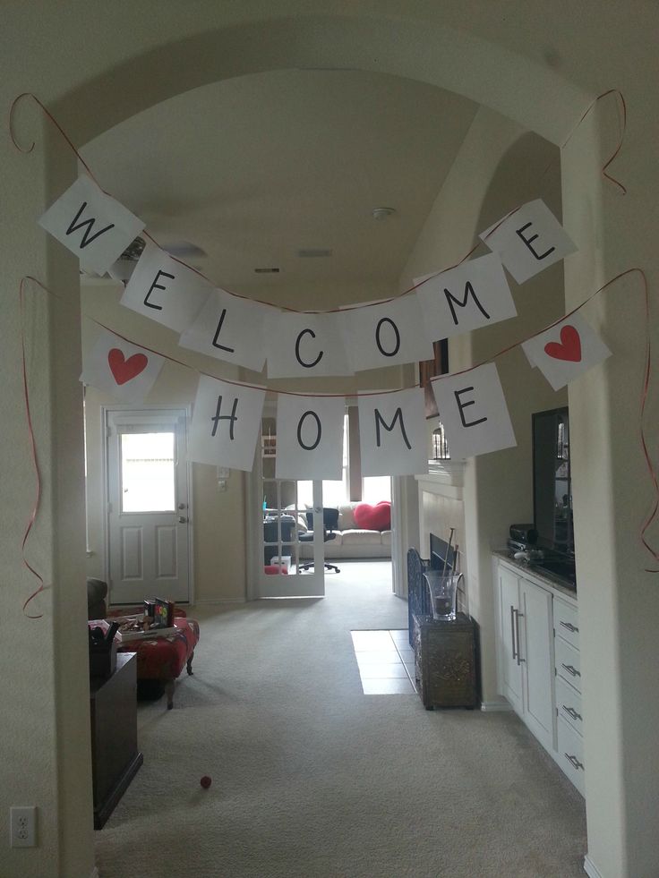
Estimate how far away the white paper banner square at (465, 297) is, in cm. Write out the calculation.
Edges: (421, 310), (508, 283)
True size: about 27.3 cm
Apparent size = sqrt((508 - 421)^2 + (310 - 283)^2) = 91 px
Focal length: about 650 px
Distance = focal length * true size / apparent size = 650 * 27.3 / 91 = 195.0 cm
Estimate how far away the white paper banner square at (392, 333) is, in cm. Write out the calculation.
Edges: (345, 345), (425, 326)
True size: about 25.4 cm
Apparent size = sqrt((425 - 345)^2 + (345 - 326)^2) = 82 px
Distance = focal length * true size / apparent size = 650 * 25.4 / 82 = 201.3 cm
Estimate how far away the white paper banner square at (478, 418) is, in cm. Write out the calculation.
Edges: (462, 372), (484, 454)
True size: about 25.2 cm
Apparent size = sqrt((484 - 462)^2 + (454 - 372)^2) = 85 px
Distance = focal length * true size / apparent size = 650 * 25.2 / 85 = 192.7 cm
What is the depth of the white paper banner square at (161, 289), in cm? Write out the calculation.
Edges: (131, 273), (200, 308)
True size: about 23.1 cm
Apparent size = sqrt((200 - 131)^2 + (308 - 273)^2) = 77 px
Distance = focal length * true size / apparent size = 650 * 23.1 / 77 = 195.0 cm
